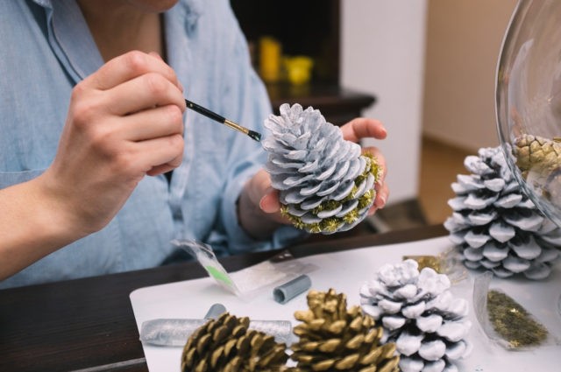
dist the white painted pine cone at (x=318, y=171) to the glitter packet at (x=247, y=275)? Approx. 9.4 cm
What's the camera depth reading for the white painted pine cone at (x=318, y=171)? Approx. 54.0 cm
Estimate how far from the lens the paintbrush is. Approx. 57.9 cm
